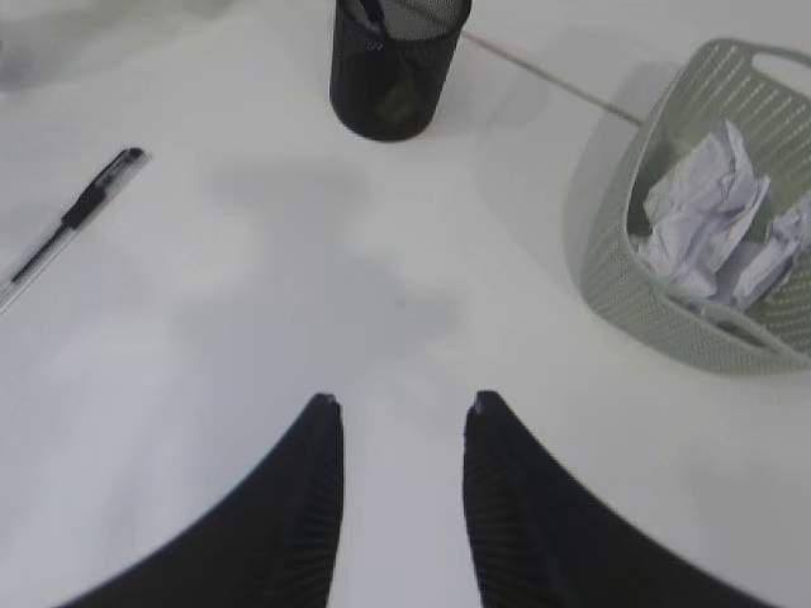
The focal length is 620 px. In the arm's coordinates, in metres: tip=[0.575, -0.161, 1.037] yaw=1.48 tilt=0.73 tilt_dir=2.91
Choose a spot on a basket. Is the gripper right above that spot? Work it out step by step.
Basket: at (716, 338)
Where the gripper would land: (337, 449)
Gap right in the image ≈ 0.206 m
Gap up in the image ≈ 0.057 m
Image right, in the arm's axes = (cos(yaw), sin(yaw)) = (cos(1.48), sin(1.48)) = (0.091, 0.996)
Image up, in the arm's axes = (-sin(yaw), cos(yaw)) = (-0.996, 0.091)
Move = gap right × image right + gap up × image up = 0.206 × (0.091, 0.996) + 0.057 × (-0.996, 0.091) = (-0.038, 0.210) m
Goal = tip + move = (0.575, -0.161) + (-0.038, 0.210) = (0.537, 0.049) m
Distance to move = √((-0.038)² + 0.210²) = 0.213 m
Lined up (within 0.02 m)? 0.213 ≥ 0.02, so no
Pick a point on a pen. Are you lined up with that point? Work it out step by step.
Pen: at (108, 183)
Where the gripper would land: (337, 449)
Gap right in the image ≈ -0.149 m
Gap up in the image ≈ 0.166 m
Image right, in the arm's axes = (cos(yaw), sin(yaw)) = (cos(1.48), sin(1.48)) = (0.091, 0.996)
Image up, in the arm's axes = (-sin(yaw), cos(yaw)) = (-0.996, 0.091)
Move = gap right × image right + gap up × image up = -0.149 × (0.091, 0.996) + 0.166 × (-0.996, 0.091) = (-0.179, -0.133) m
Goal = tip + move = (0.575, -0.161) + (-0.179, -0.133) = (0.396, -0.294) m
Distance to move = √((-0.179)² + (-0.133)²) = 0.223 m
Lined up (within 0.02 m)? 0.223 ≥ 0.02, so no
